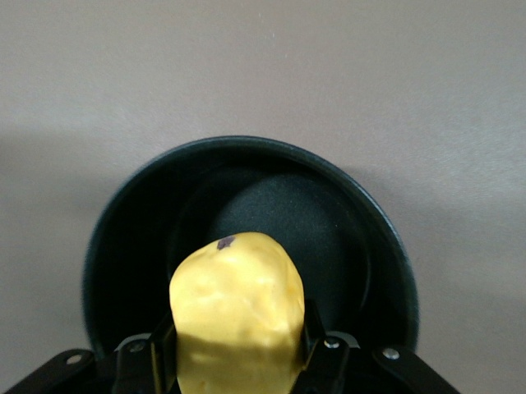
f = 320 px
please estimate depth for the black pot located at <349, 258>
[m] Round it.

0.23 m

